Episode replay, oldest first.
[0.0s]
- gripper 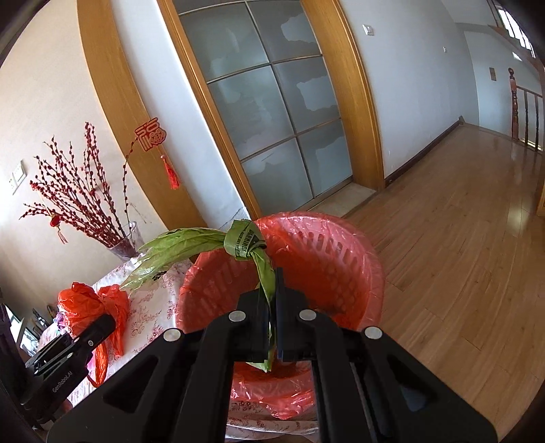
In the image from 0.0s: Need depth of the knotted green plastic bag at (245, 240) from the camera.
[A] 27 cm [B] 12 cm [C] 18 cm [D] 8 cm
B
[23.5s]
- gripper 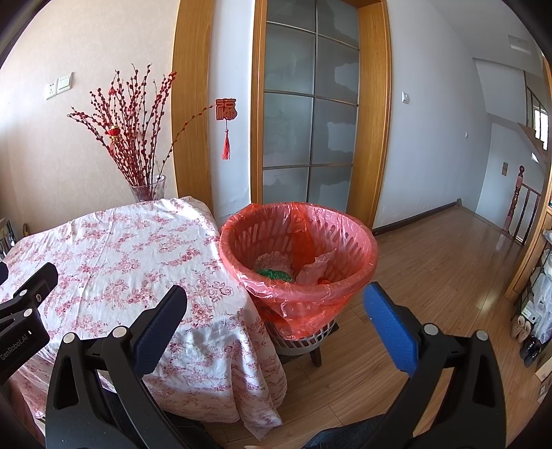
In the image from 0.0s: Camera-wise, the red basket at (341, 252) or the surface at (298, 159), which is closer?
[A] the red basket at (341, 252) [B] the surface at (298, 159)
A
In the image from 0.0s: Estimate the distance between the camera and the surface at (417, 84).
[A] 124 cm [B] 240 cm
A
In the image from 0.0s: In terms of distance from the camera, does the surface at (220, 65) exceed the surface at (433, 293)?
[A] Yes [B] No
A
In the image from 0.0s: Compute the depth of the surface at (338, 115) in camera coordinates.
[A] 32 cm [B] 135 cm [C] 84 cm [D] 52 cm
B
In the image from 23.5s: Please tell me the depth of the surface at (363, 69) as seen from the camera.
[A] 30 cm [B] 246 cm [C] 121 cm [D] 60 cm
C
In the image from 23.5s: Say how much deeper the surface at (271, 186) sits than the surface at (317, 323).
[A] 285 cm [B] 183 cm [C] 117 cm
C
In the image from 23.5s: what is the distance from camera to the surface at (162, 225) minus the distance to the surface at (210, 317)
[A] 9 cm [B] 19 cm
B
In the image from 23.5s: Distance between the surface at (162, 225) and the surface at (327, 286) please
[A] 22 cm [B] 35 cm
B
